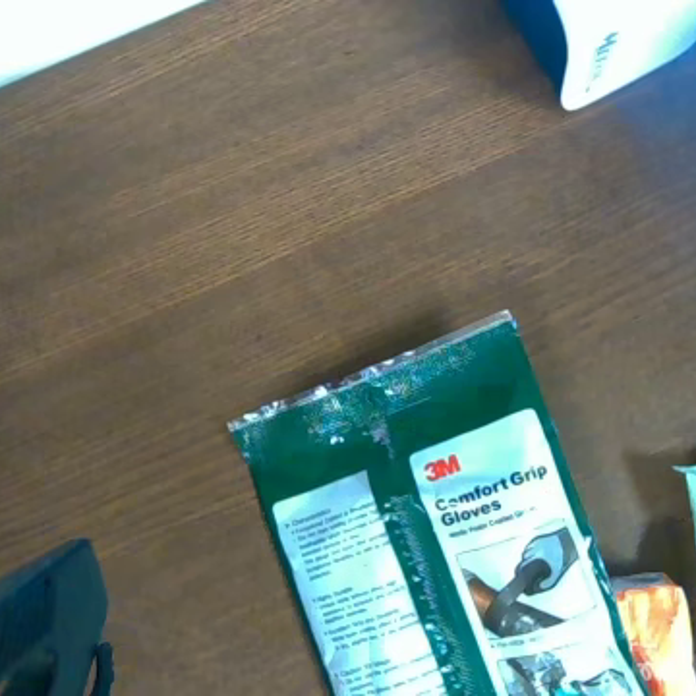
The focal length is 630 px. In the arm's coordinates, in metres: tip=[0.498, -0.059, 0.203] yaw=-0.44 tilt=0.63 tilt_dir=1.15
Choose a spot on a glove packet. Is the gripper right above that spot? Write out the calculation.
Glove packet: at (439, 557)
Where the gripper would land: (421, 497)
Gap right in the picture ≈ 0.008 m
Gap up in the picture ≈ -0.025 m
Picture right, in the arm's axes = (cos(yaw), sin(yaw)) = (cos(-0.44), sin(-0.44)) = (0.905, -0.426)
Picture up, in the arm's axes = (-sin(yaw), cos(yaw)) = (0.426, 0.905)
Move = gap right × picture right + gap up × picture up = 0.008 × (0.905, -0.426) + (-0.025) × (0.426, 0.905) = (-0.003, -0.026) m
Target = tip + move = (0.498, -0.059) + (-0.003, -0.026) = (0.495, -0.085) m
Distance to move = √((-0.003)² + (-0.026)²) = 0.026 m
Lined up (within 0.02 m)? 0.026 ≥ 0.02, so no
